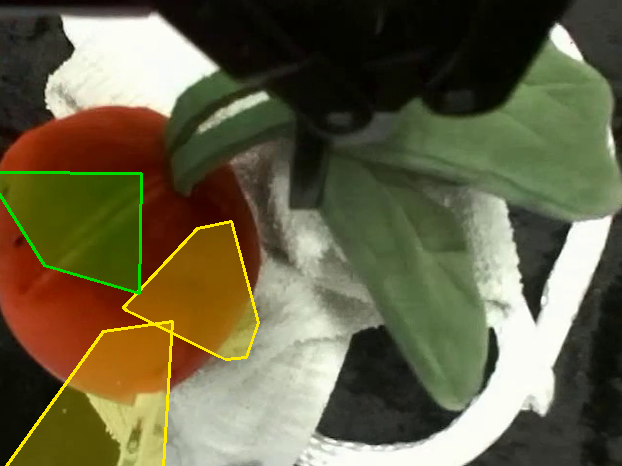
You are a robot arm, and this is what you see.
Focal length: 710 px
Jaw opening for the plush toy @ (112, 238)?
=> about 7.9 cm
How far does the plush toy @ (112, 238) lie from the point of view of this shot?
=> about 18.0 cm
